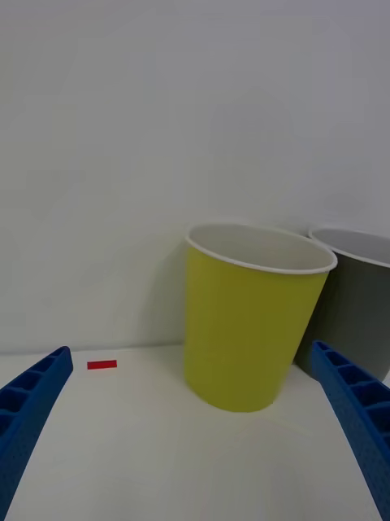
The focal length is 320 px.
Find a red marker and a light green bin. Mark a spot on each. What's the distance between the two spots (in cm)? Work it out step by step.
Red marker: at (101, 365), depth ≈ 50.3 cm
Light green bin: at (248, 325), depth ≈ 38.6 cm
Gap in the image plane ≈ 22.8 cm
Depth gap = 50.3 − 38.6 = 11.7 cm
Straight-line distance = √(gap in the image plane² + depth gap²) = √(22.8² + 11.7²) = 25.6 cm
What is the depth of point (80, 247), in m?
0.472
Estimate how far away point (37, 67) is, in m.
0.381
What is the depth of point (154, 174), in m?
0.466
